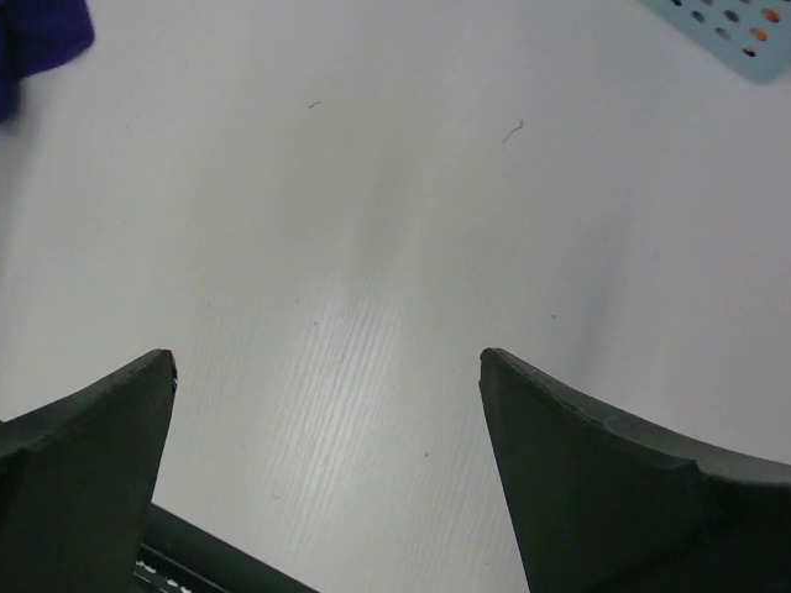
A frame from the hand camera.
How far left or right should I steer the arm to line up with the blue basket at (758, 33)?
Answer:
right by 7.8 inches
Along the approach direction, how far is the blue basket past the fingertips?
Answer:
6.6 inches
